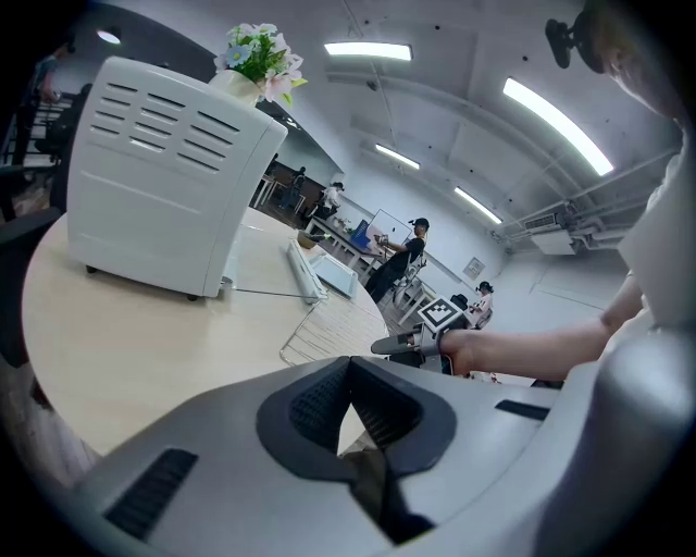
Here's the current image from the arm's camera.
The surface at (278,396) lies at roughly six centimetres from the camera.
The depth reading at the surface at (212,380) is fourteen centimetres.
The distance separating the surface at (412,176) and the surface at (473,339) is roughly five hundred thirty-five centimetres.
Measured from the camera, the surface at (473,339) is twenty-two centimetres away.
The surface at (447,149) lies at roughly two hundred fifty-five centimetres from the camera.
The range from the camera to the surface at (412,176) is four hundred twenty centimetres.
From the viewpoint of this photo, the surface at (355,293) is sixty-three centimetres away.
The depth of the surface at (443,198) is four hundred four centimetres.
